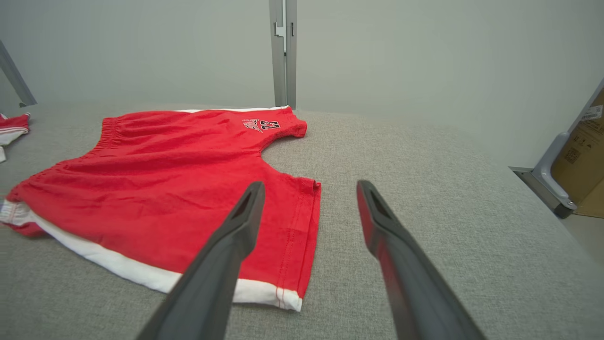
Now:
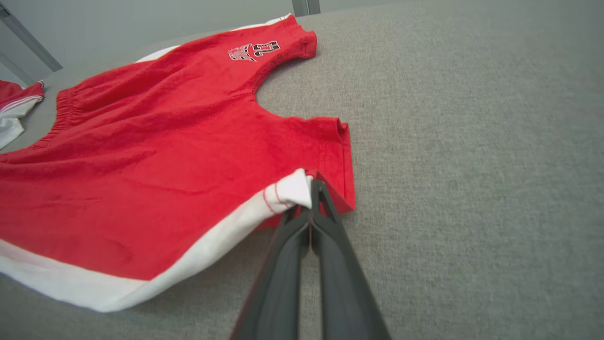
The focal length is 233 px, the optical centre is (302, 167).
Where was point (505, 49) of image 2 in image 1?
[421, 163]
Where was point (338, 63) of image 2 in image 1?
[312, 155]
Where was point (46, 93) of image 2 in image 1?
[32, 126]
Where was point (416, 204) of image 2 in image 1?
[361, 262]
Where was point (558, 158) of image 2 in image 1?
[448, 238]
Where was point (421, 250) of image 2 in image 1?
[363, 294]
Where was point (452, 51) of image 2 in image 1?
[388, 159]
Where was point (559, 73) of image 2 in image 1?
[452, 183]
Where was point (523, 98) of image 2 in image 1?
[429, 197]
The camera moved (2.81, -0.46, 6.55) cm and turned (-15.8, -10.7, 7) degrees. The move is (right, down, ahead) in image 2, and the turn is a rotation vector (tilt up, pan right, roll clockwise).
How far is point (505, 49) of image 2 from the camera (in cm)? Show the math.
Match in image 1: (421, 163)
Lens distortion: too large to triangulate
Depth by eye ≈ 20.6 cm
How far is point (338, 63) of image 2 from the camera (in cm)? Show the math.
Match in image 1: (312, 155)
Lens distortion: small
Without the rotation = (312, 155) rotated by (15.8, 10.7, -7) degrees = (353, 83)
Disparity in y = 83 − 63 = 20 px
Pixels from centre = 83 − 167 = -84 px
Depth = (focal length × move down − pixels from centre × move ahead) ÷ disparity = (233 × (-0.46) − (-84) × 6.55) ÷ 20 = (-107.18 − (-550.2)) ÷ 20 = 443.02 ÷ 20 = 22.2 cm
